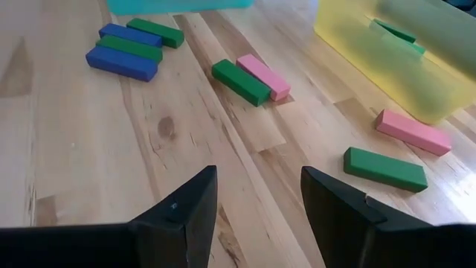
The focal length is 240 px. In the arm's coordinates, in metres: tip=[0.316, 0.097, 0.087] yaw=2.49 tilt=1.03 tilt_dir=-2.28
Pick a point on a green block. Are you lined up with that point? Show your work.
Green block: at (370, 166)
Going straight down, the gripper lands at: (244, 237)
Error right in the picture ≈ 0.120 m
Error up in the picture ≈ 0.064 m
Picture right, in the arm's axes = (cos(yaw), sin(yaw)) = (cos(2.49), sin(2.49)) = (-0.795, 0.606)
Picture up, in the arm's axes = (-sin(yaw), cos(yaw)) = (-0.606, -0.795)
Move = error right × picture right + error up × picture up = 0.120 × (-0.795, 0.606) + 0.064 × (-0.606, -0.795) = (-0.134, 0.022) m
Goal = tip + move = (0.316, 0.097) + (-0.134, 0.022) = (0.182, 0.119) m
Length of the move = √((-0.134)² + 0.022²) = 0.136 m
Lined up (within 0.02 m)? 0.136 ≥ 0.02, so no
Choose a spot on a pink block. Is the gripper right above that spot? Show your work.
Pink block: at (248, 62)
Going straight down, the gripper lands at: (244, 237)
Error right in the picture ≈ 0.005 m
Error up in the picture ≈ 0.206 m
Picture right, in the arm's axes = (cos(yaw), sin(yaw)) = (cos(2.49), sin(2.49)) = (-0.795, 0.606)
Picture up, in the arm's axes = (-sin(yaw), cos(yaw)) = (-0.606, -0.795)
Move = error right × picture right + error up × picture up = 0.005 × (-0.795, 0.606) + 0.206 × (-0.606, -0.795) = (-0.129, -0.161) m
Goal = tip + move = (0.316, 0.097) + (-0.129, -0.161) = (0.187, -0.064) m
Length of the move = √((-0.129)² + (-0.161)²) = 0.206 m
Lined up (within 0.02 m)? 0.206 ≥ 0.02, so no
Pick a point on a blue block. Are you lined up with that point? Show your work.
Blue block: at (106, 59)
Going straight down, the gripper lands at: (244, 237)
Error right in the picture ≈ -0.159 m
Error up in the picture ≈ 0.184 m
Picture right, in the arm's axes = (cos(yaw), sin(yaw)) = (cos(2.49), sin(2.49)) = (-0.795, 0.606)
Picture up, in the arm's axes = (-sin(yaw), cos(yaw)) = (-0.606, -0.795)
Move = error right × picture right + error up × picture up = -0.159 × (-0.795, 0.606) + 0.184 × (-0.606, -0.795) = (0.015, -0.243) m
Goal = tip + move = (0.316, 0.097) + (0.015, -0.243) = (0.331, -0.146) m
Length of the move = √(0.015² + (-0.243)²) = 0.243 m
Lined up (within 0.02 m)? 0.243 ≥ 0.02, so no
